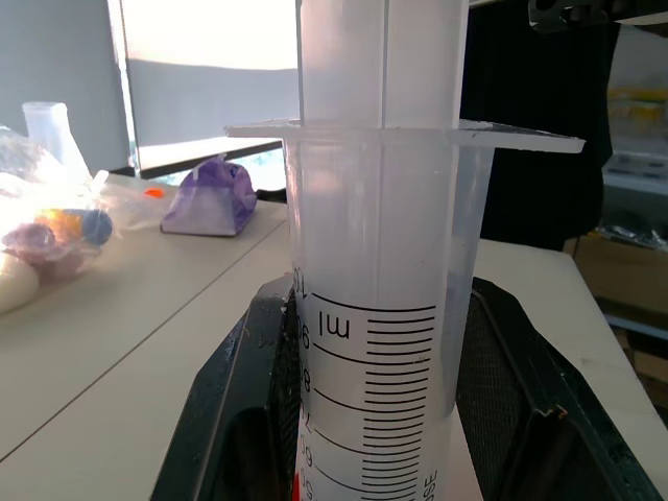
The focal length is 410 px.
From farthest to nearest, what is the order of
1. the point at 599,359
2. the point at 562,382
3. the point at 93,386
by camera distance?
the point at 599,359 > the point at 93,386 > the point at 562,382

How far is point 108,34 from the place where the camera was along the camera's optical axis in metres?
0.888

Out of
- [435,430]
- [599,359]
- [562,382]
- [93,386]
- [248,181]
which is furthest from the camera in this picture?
[248,181]

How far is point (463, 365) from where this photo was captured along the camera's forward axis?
0.083m

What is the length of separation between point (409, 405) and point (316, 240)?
0.036 meters

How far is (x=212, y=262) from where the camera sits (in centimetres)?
46.7

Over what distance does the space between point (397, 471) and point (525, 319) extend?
4.1 cm

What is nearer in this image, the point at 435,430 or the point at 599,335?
the point at 435,430

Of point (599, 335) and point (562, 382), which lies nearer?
point (562, 382)

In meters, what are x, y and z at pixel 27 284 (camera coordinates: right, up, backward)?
(-0.259, -0.028, -0.348)

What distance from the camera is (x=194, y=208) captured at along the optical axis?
0.514m

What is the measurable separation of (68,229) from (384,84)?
0.410 meters

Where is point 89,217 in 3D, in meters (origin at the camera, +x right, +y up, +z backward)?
(-0.239, 0.034, -0.404)

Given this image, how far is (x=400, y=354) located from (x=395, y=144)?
3.6 centimetres

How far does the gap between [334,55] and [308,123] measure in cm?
1.2

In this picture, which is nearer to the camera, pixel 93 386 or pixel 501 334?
pixel 501 334

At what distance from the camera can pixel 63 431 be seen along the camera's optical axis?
25.0cm

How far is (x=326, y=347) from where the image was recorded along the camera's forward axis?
0.253 feet

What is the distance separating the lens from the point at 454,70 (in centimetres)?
6.6

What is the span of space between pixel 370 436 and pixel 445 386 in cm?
1.8

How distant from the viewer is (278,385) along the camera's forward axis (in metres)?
0.063

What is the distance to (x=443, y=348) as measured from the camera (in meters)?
0.076

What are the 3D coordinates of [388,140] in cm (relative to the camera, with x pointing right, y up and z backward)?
(0.9, 1.7, -6.3)
